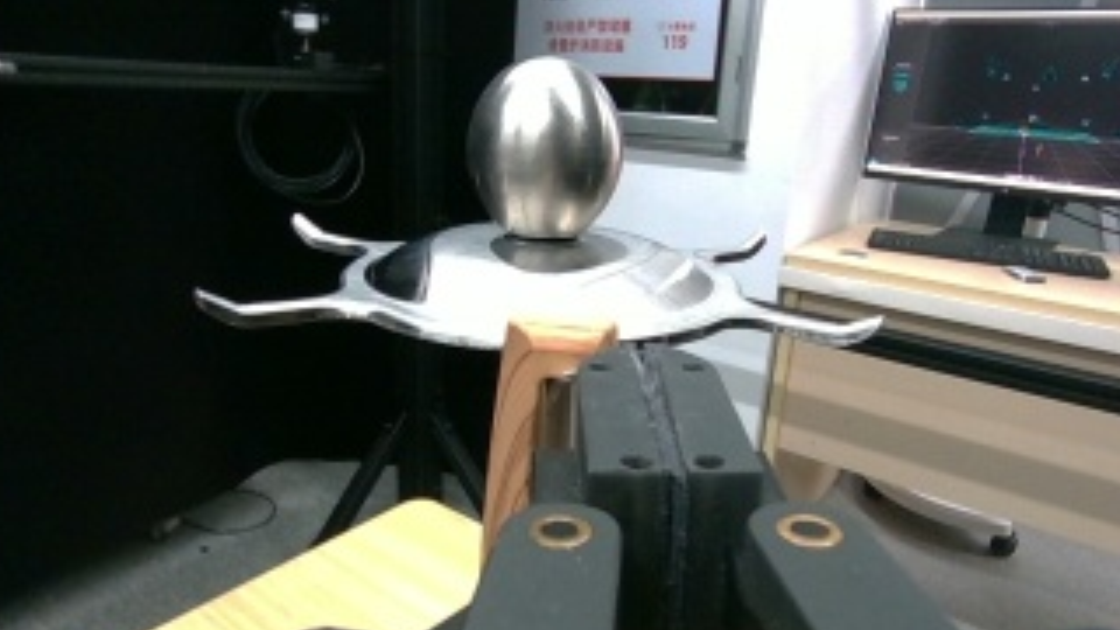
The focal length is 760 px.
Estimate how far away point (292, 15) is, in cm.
139.3
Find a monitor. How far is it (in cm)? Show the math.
Pixel: (1048, 106)
Opposite edges: (1057, 8), (1057, 201)
Size in the image = 201 − 8 = 193 px
True size ≈ 35.8 cm
Distance from the camera = focal length × true size / size in the image = 760 × 35.8 / 193 = 141.0 cm
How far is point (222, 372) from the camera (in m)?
1.574
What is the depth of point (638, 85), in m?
1.544
